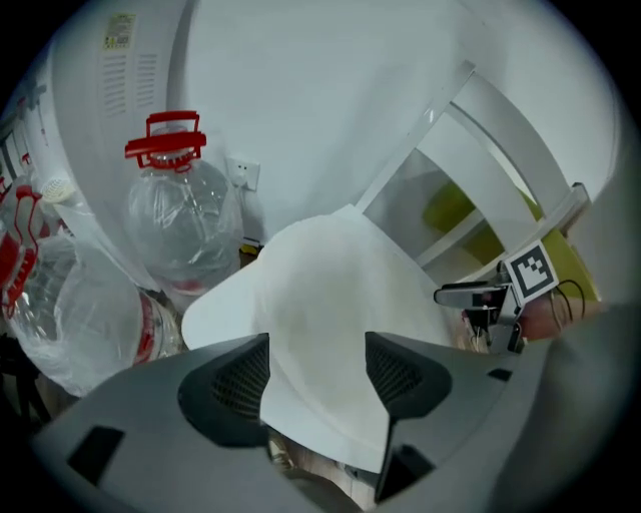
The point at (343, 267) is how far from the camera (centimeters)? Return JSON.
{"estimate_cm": 22.1}
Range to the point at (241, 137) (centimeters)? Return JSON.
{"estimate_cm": 29.9}
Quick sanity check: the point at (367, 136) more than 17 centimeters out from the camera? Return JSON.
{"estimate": true}
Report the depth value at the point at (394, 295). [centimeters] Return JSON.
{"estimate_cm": 24.1}
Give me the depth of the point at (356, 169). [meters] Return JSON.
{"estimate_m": 0.373}
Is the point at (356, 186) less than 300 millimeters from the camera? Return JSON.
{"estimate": false}
